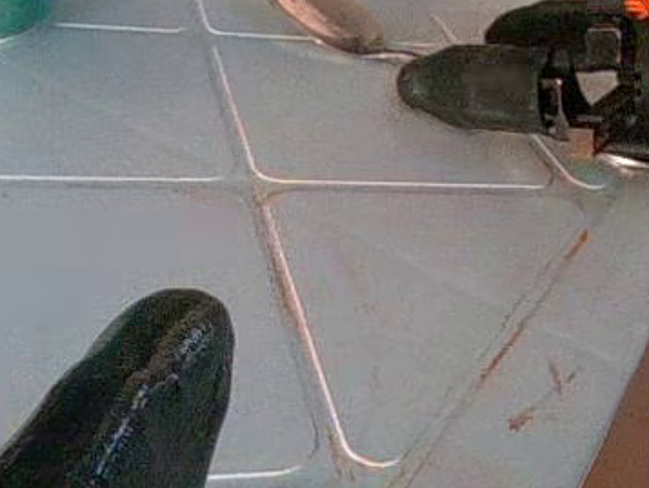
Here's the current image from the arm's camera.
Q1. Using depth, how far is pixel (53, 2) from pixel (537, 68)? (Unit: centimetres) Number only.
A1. 19.2

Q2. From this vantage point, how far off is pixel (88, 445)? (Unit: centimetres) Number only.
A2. 6.8

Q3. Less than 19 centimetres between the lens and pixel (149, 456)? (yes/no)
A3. yes

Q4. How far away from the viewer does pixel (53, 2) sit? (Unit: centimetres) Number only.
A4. 31.1

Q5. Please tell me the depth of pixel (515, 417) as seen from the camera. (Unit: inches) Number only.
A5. 6.9

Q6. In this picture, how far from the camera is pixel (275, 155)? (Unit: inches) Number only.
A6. 10.0

